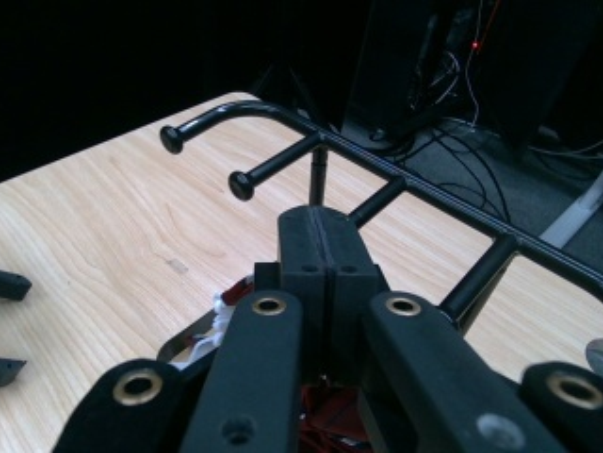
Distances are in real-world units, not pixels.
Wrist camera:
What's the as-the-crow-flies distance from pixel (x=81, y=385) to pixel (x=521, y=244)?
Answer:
~0.292 meters
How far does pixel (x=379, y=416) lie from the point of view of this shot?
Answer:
~0.072 meters
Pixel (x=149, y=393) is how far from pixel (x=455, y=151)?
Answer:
~1.820 meters
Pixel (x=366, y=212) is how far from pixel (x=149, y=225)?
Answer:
~0.304 meters
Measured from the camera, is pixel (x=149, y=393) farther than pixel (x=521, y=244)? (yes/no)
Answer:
no
